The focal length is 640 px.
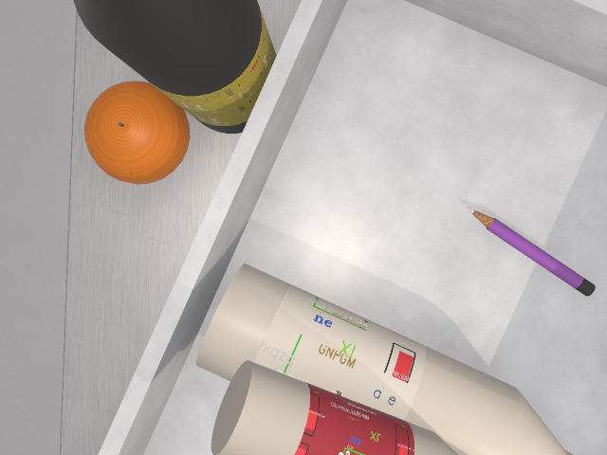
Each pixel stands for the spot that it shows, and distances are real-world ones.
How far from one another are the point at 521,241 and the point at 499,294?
0.049 metres

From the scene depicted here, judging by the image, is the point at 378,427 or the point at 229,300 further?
the point at 229,300

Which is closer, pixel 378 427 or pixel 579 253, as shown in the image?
pixel 378 427

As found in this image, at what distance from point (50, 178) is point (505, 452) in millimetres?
1212

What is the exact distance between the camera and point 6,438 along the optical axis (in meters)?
1.404

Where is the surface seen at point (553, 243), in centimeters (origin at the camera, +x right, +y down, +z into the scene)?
(21.0, 1.3, 53.3)

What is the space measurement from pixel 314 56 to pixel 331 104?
5.4 centimetres

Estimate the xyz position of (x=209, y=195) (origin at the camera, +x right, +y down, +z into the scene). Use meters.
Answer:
(-0.082, -0.028, 0.551)

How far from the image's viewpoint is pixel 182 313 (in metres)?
0.433

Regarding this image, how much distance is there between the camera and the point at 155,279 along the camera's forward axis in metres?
0.553

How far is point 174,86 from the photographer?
1.214 ft

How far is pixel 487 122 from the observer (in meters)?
0.536

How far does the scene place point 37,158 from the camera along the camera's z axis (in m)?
1.403

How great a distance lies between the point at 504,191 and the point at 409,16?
0.169 m

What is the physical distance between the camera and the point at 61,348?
4.587 ft

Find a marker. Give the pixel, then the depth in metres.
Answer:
(535,253), 0.522 metres

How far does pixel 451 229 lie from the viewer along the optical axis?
0.537 meters

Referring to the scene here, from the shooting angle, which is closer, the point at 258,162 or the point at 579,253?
the point at 258,162
